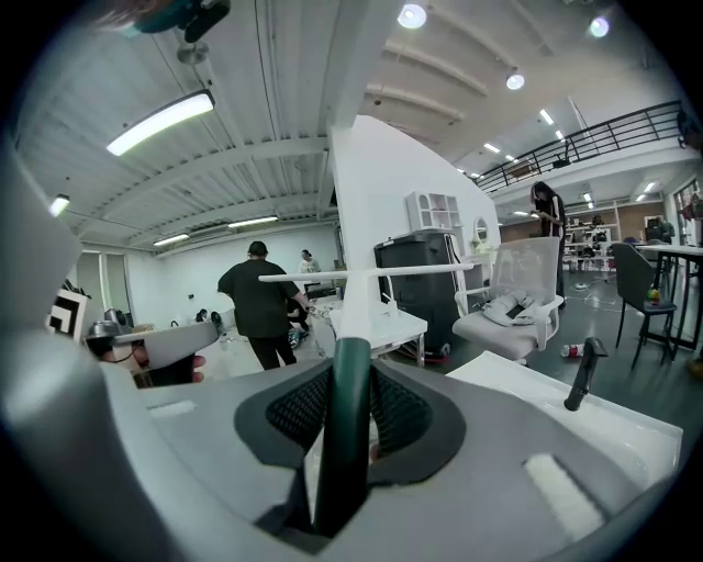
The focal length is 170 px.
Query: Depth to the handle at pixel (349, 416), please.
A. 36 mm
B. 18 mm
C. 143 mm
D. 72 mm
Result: D.
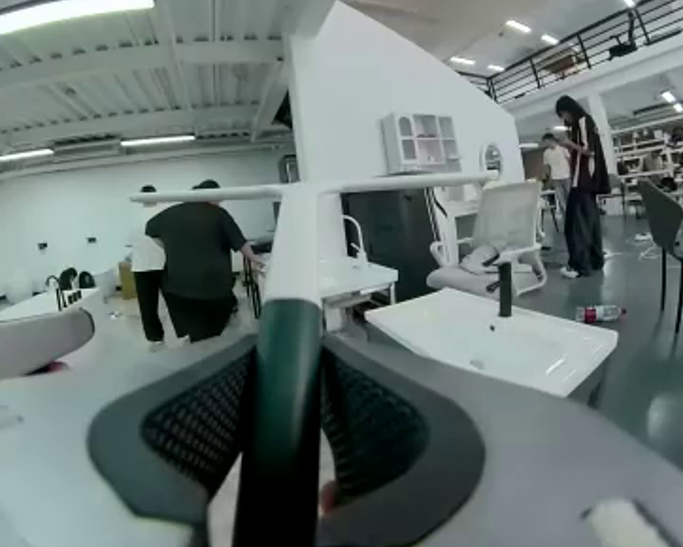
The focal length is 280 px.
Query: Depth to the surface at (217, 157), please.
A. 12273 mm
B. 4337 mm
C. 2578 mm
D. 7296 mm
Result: B.
